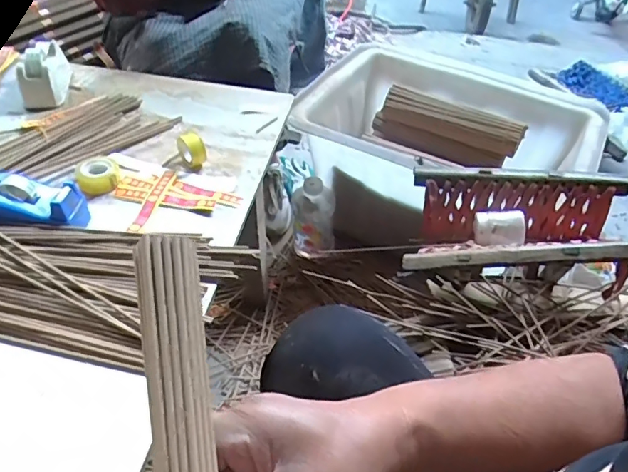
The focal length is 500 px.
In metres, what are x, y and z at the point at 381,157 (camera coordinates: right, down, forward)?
(0.123, -0.142, 0.907)

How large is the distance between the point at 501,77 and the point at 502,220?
50.1 cm

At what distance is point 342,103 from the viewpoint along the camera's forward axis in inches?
45.33

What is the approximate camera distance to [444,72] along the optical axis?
1183 millimetres

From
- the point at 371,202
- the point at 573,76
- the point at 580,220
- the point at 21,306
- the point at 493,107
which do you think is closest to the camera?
the point at 21,306

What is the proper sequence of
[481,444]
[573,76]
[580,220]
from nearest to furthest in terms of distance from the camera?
[481,444]
[580,220]
[573,76]

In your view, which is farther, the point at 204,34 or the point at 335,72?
the point at 335,72

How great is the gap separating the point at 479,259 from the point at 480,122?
52.7cm

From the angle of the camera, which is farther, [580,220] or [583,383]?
[580,220]

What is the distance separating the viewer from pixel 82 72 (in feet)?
2.682

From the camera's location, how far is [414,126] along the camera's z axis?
117.2cm

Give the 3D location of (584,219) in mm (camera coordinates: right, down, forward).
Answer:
(408, -24, 758)

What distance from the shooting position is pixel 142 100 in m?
0.743

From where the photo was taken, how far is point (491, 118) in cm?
112.2

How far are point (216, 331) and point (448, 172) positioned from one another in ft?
1.738

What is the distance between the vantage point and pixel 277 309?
3.353ft

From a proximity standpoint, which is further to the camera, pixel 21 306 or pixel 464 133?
pixel 464 133

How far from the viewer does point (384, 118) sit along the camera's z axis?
120.3 cm

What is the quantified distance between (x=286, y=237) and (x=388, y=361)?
0.744m

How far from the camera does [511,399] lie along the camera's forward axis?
0.287m

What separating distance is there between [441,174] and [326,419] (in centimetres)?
60.0

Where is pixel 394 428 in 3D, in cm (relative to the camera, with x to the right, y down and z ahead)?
(4.1, 9.7, 25.3)

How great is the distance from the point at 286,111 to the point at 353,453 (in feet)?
1.930
